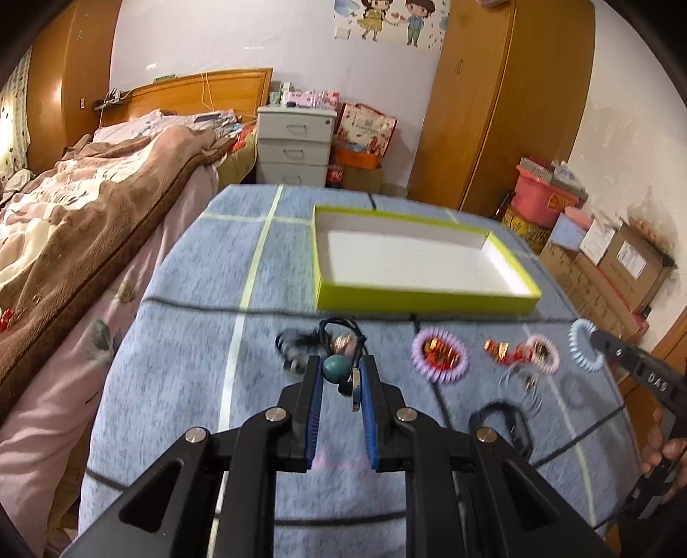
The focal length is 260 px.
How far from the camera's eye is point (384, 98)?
135.0 centimetres

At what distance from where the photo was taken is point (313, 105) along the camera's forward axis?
3.994 ft

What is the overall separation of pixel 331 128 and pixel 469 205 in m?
0.75

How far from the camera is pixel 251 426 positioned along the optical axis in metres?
0.07

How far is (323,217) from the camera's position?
0.32 m

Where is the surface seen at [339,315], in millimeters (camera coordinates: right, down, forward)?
(0, 17, 228)

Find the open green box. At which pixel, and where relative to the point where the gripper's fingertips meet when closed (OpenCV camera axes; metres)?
[412, 301], offset (0.066, -0.030, 0.100)

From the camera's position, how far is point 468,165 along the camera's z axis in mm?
962

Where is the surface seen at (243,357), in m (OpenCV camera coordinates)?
(-0.071, 0.046, 0.182)

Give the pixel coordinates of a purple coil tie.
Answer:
(439, 356)

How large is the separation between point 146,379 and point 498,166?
1291 mm

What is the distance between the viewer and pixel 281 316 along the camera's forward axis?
21.7 centimetres

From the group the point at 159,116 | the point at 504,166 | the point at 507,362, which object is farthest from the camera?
the point at 159,116

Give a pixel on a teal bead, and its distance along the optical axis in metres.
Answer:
(336, 367), 0.116 metres

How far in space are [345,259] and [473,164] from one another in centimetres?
101.2

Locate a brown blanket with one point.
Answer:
[86, 223]

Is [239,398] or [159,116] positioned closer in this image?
[239,398]

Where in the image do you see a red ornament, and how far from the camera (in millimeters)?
[498, 348], 221 millimeters

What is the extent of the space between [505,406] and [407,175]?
1.87 metres

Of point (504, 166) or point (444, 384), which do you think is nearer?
point (444, 384)

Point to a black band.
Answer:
(500, 423)

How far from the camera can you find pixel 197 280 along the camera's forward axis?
9.01 inches

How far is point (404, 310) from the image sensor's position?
238 mm
